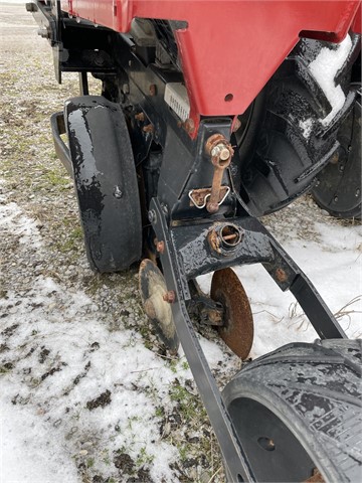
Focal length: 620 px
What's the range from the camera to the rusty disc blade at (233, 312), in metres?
1.48 meters.
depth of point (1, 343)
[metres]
1.49 meters.
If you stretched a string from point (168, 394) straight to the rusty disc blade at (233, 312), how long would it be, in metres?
0.25 meters.
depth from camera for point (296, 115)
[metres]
1.42 meters.
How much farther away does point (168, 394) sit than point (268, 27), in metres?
0.34 meters.
